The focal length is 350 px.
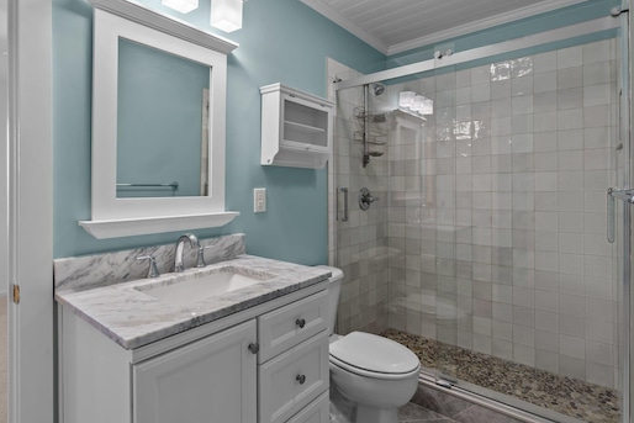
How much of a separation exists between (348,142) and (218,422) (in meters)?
1.97

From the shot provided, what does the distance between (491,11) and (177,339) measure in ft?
9.28

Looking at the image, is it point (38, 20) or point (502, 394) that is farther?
point (502, 394)

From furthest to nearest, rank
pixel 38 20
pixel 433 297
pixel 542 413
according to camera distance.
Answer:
1. pixel 433 297
2. pixel 542 413
3. pixel 38 20

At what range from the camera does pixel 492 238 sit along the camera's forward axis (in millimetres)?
2518

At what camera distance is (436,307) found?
260 cm

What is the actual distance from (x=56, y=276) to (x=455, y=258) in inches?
87.7

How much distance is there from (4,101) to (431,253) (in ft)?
16.3

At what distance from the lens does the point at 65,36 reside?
3.94 ft

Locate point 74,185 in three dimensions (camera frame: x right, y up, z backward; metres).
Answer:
(-0.87, 0.09, -1.25)

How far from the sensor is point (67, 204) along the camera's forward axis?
123cm

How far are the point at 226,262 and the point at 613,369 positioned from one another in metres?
2.41

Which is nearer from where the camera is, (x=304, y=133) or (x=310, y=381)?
(x=310, y=381)

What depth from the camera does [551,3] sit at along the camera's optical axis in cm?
233

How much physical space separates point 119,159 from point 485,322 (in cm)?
249

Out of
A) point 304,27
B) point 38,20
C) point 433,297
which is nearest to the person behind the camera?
point 38,20

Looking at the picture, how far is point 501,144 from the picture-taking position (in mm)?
2476

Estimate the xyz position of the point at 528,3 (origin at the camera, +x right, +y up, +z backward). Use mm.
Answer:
(1431, 1416, -2366)

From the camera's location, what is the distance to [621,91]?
1.82 m

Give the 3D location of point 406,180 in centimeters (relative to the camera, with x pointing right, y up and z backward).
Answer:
(65, 23, -260)

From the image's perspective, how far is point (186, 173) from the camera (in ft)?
5.22

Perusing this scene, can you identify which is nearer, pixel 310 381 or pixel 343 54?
pixel 310 381

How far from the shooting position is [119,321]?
0.94m
